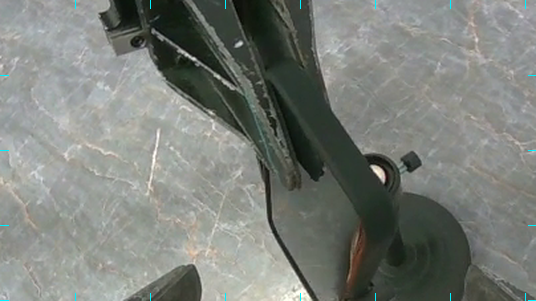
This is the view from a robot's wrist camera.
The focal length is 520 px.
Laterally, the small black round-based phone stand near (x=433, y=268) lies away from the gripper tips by 7.5 cm right.
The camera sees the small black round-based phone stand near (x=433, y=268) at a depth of 39.4 cm.
